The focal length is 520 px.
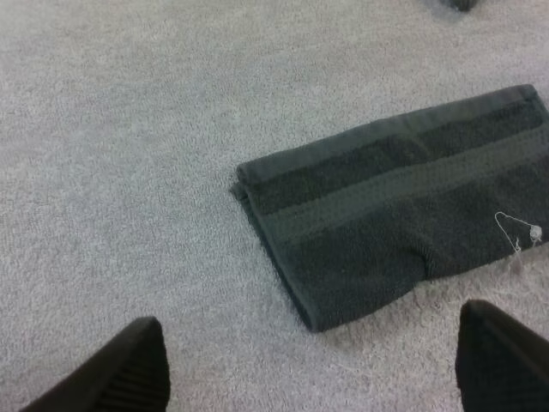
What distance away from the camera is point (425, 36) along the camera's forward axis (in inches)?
18.71

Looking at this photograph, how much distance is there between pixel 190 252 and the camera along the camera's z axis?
1.206 ft

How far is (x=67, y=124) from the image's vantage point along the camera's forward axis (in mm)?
418

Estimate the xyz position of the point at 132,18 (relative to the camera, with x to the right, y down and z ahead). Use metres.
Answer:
(-0.137, -0.178, 0.476)

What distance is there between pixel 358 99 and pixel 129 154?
191 mm

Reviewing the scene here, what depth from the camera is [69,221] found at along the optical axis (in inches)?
14.85

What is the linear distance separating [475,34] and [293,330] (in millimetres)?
322

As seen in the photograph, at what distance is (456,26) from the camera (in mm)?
483

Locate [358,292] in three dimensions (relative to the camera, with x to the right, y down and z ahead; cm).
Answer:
(5.0, 5.2, 35.6)

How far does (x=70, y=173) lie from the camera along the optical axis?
39.6cm

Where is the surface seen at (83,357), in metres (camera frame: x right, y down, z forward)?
(-0.126, 0.089, 0.331)

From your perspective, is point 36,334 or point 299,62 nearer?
point 36,334

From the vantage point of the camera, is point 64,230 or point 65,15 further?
point 65,15

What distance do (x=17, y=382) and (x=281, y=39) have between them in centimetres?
33.9

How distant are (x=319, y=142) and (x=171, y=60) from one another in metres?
0.151

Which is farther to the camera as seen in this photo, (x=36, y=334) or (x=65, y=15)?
(x=65, y=15)

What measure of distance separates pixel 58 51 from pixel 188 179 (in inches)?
6.92

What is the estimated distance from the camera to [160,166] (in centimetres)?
40.2

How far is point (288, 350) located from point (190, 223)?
11.6cm

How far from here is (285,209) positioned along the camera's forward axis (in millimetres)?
385

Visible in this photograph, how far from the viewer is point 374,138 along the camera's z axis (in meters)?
0.420
